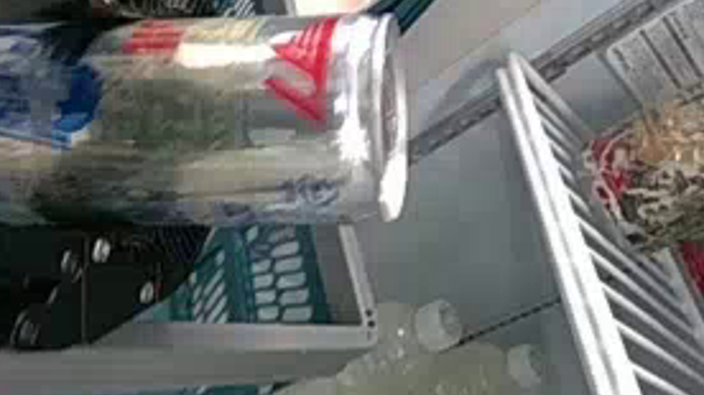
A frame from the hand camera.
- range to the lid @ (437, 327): 36 cm.
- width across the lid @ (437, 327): 3 cm.
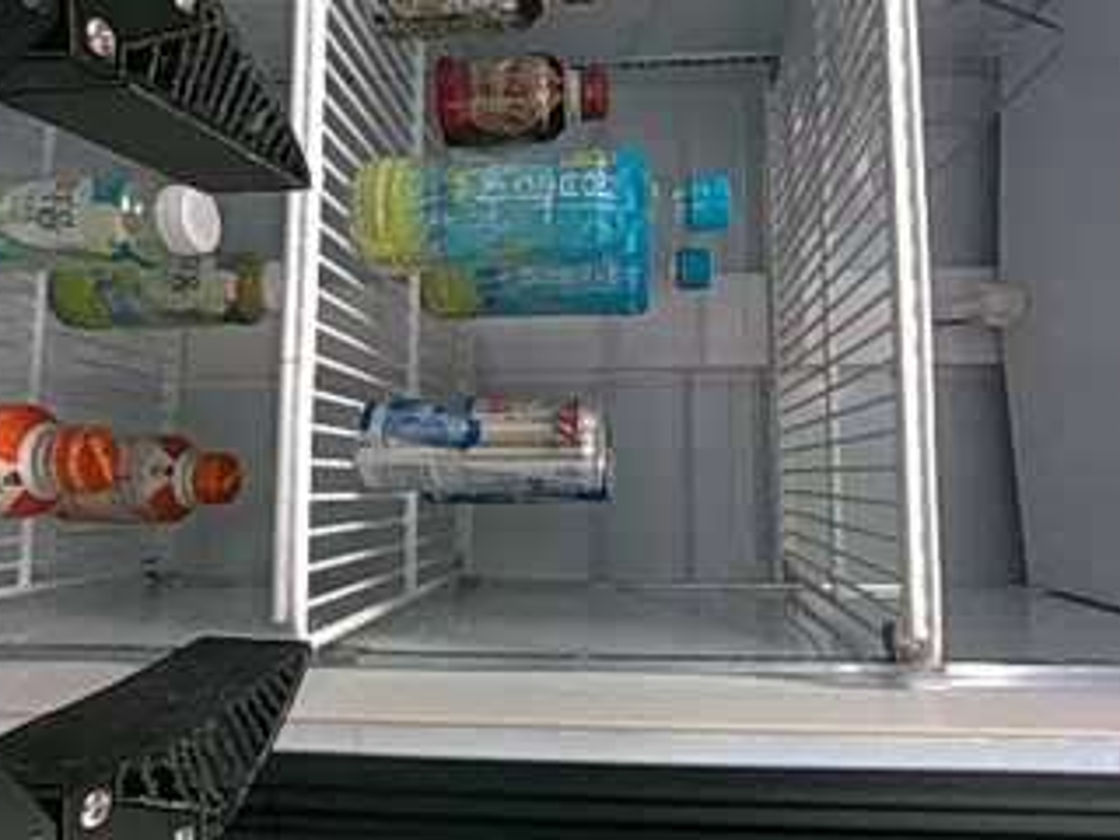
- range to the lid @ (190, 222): 44 cm.
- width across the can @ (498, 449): 6 cm.
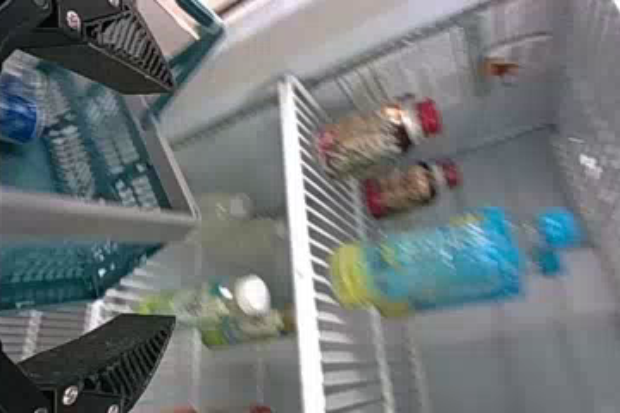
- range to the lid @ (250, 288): 42 cm.
